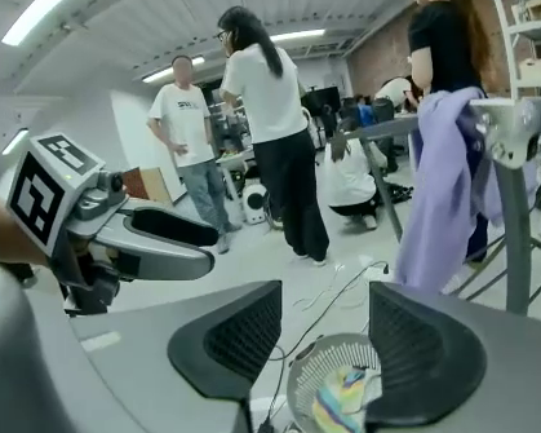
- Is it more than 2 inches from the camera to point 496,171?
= Yes.
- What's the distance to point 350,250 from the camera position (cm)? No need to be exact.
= 129
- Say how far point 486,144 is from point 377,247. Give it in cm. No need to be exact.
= 127
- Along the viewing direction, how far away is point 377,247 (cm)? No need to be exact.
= 120
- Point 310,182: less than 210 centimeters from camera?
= Yes.
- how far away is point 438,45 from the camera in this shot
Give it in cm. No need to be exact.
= 37
